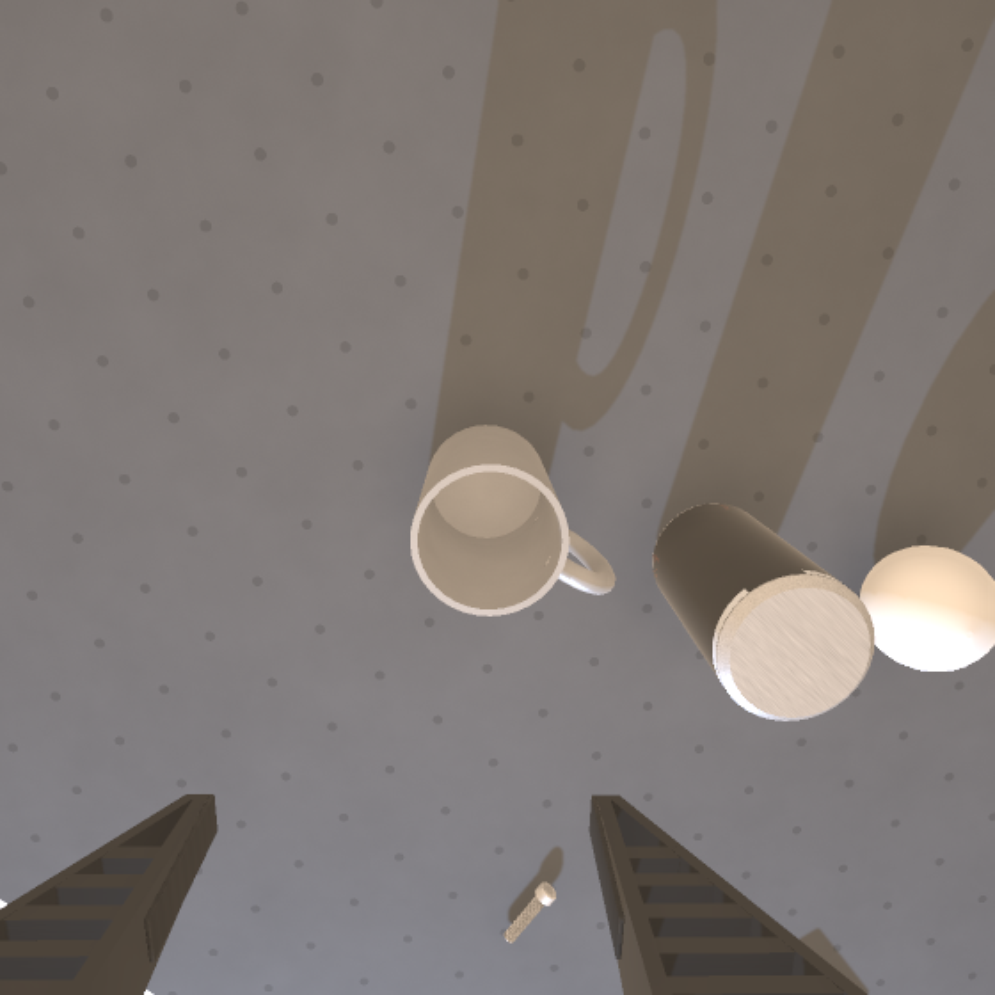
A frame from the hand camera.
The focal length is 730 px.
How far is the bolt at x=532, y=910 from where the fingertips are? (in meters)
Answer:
Distance is 0.41 meters.
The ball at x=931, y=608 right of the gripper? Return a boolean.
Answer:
True
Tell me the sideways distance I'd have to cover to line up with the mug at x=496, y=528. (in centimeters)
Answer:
About 2 centimeters to the right, I think.
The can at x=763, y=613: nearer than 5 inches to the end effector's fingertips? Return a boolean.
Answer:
False
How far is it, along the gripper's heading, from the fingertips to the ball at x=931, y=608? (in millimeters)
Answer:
232 millimeters or so.
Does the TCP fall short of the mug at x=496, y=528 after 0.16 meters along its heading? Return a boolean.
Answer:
True
